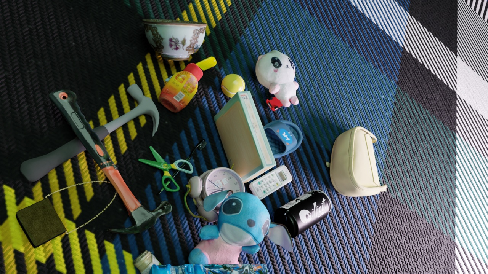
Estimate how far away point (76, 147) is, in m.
0.733
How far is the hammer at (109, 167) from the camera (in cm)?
71.0
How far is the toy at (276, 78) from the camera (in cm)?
102.7
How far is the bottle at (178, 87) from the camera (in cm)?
88.0
